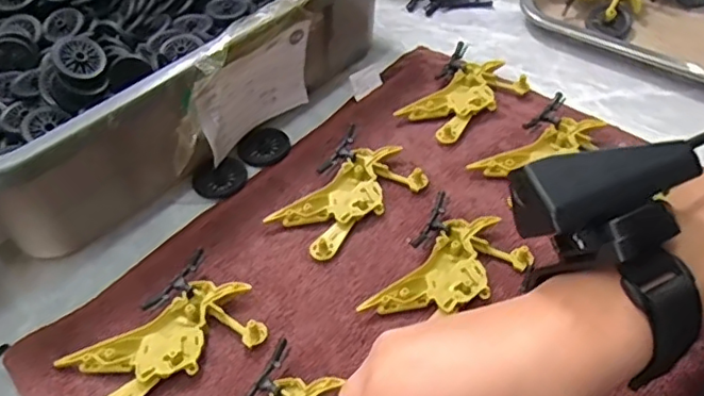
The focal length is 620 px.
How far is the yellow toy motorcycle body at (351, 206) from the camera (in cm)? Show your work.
Edge pixels: (309, 255), (421, 169)
Real size ~ 9.4 cm
Apparent size = sqrt((421 - 309)**2 + (255 - 169)**2) = 141 px
Depth = focal length * real size / apparent size = 620 * 9.4 / 141 = 41.3 cm
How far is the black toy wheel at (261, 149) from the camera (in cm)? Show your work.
Edge pixels: (237, 147), (291, 147)
Real size ~ 4.1 cm
Apparent size = 291 - 237 = 54 px
Depth = focal length * real size / apparent size = 620 * 4.1 / 54 = 47.1 cm
